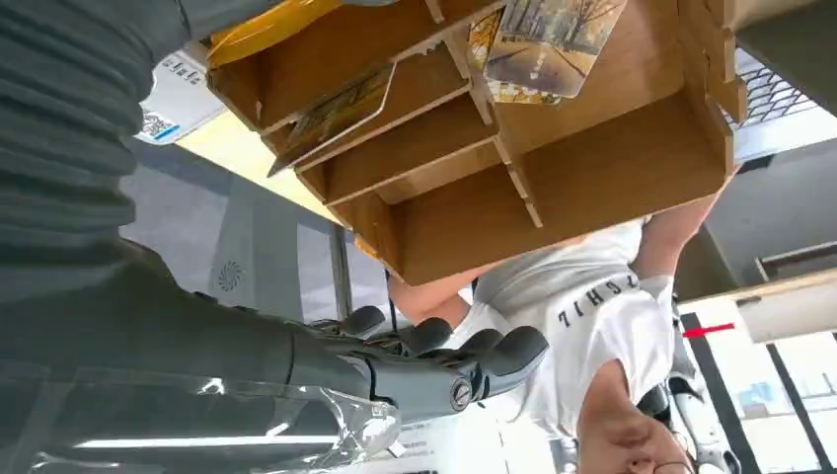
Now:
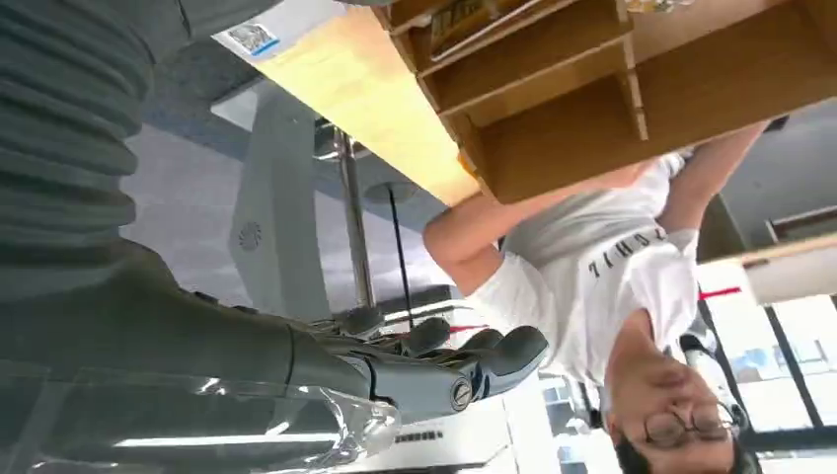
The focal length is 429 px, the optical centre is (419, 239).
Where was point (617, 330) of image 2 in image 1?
[588, 381]
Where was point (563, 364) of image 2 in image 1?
[532, 419]
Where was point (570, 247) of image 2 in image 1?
[538, 296]
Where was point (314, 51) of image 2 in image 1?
[231, 128]
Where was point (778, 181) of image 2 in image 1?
[767, 217]
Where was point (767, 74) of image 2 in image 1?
[654, 166]
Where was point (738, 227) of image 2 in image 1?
[729, 264]
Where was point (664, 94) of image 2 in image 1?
[560, 180]
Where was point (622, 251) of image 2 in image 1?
[593, 299]
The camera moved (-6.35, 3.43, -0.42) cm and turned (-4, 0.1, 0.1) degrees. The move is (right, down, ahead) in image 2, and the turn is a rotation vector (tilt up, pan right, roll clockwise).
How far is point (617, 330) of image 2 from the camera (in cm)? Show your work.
Match in image 1: (588, 381)
Lens distortion: small
Without the rotation = (588, 381) rotated by (4, -0.1, -0.1) degrees = (584, 348)
Shift in x = 584 - 617 = -33 px
Pixels from centre = 584 - 419 = 165 px
Depth = (focal length * move right - pixels from centre * move ahead) / shift = (429 * (-6.35) - 165 * (-0.42)) / (-33) = (-2724.15 - (-69.3)) / (-33) = -2654.85 / (-33) = 80.5 cm
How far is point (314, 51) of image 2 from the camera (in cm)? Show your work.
Match in image 1: (231, 128)
Lens distortion: small
Without the rotation = (231, 128) rotated by (4, -0.1, -0.1) degrees = (226, 96)
Shift in x = 226 - 314 = -88 px
Pixels from centre = 226 - 419 = -193 px
Depth = (focal length * move right - pixels from centre * move ahead) / shift = (429 * (-6.35) - (-193) * (-0.42)) / (-88) = (-2724.15 - 81.06) / (-88) = -2805.21 / (-88) = 31.9 cm
